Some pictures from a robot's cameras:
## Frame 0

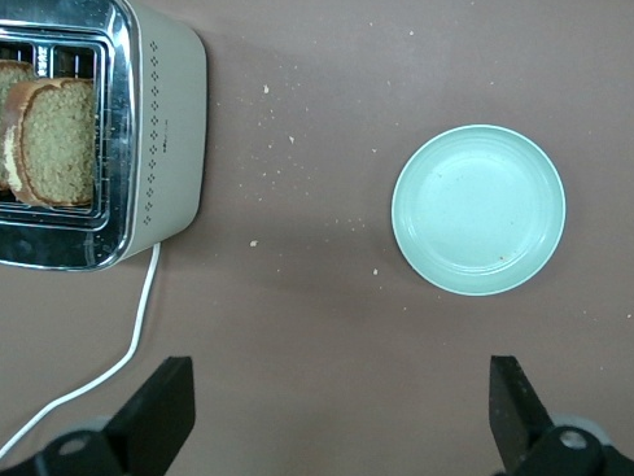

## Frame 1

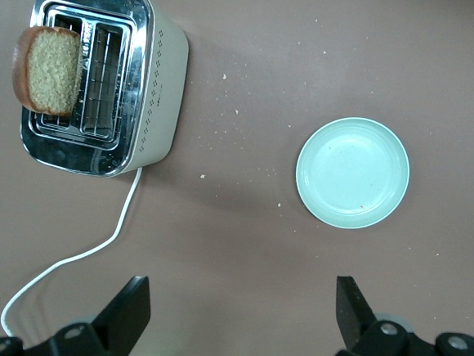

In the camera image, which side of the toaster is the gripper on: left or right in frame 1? right
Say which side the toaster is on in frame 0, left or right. left
